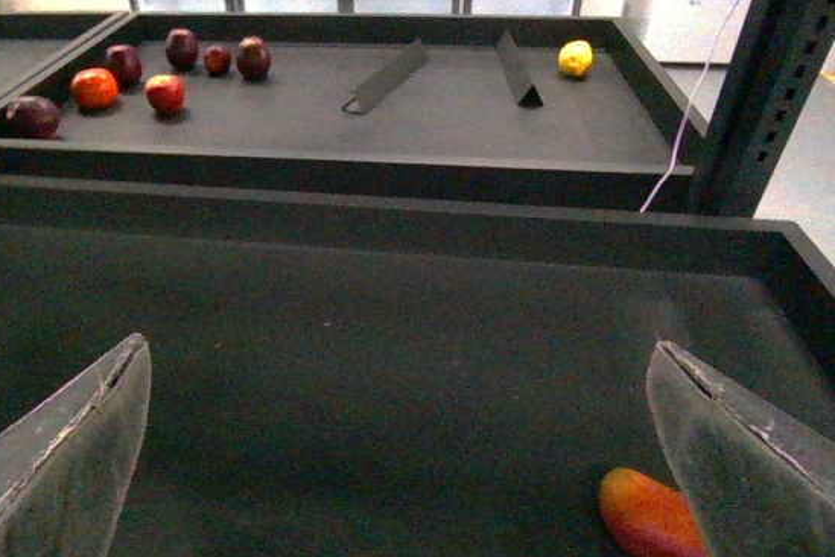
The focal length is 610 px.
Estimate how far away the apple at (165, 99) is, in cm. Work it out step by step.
Actual span ≈ 7.3 cm
Endpoints: (165, 75), (165, 113)
Apparent span = 113 - 75 = 38 px
Depth = focal length · actual span / apparent span = 610 · 7.3 / 38 = 117.2 cm
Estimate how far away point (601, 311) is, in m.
0.70
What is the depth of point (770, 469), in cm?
7.4
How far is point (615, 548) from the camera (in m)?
0.47
